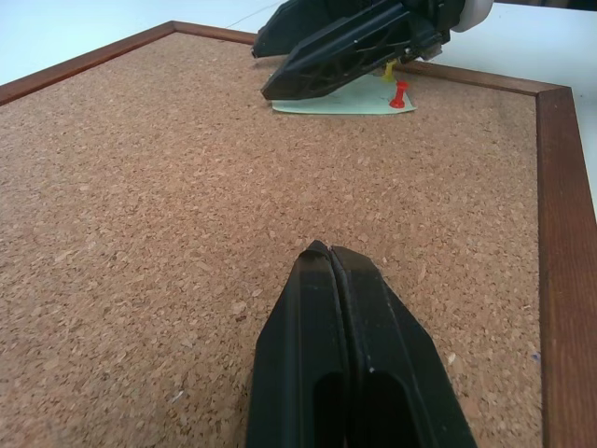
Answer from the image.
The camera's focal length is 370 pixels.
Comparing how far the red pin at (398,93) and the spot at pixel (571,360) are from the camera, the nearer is the spot at pixel (571,360).
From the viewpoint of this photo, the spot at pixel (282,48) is 224 millimeters away.
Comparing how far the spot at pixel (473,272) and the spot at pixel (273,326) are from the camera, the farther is the spot at pixel (473,272).
